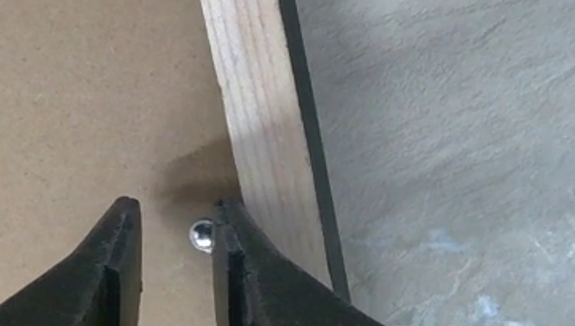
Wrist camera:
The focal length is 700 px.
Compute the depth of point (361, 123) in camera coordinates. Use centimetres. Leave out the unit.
15
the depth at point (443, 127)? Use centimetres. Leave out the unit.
15
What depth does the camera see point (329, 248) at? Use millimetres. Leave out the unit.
152
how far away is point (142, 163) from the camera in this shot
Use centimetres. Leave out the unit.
16
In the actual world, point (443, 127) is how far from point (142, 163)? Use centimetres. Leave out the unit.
7
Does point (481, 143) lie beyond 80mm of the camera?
Yes.
